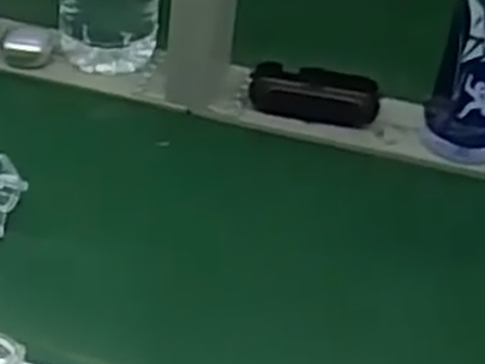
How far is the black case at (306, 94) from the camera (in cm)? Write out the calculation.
Edges: (248, 84), (379, 106)
True size ~ 11.8 cm
Size in pixels = sqrt((379 - 248)**2 + (106 - 84)**2) = 133 px
Focal length ~ 920 px
Distance from the camera = focal length * true size / size in pixels = 920 * 11.8 / 133 = 81.6 cm
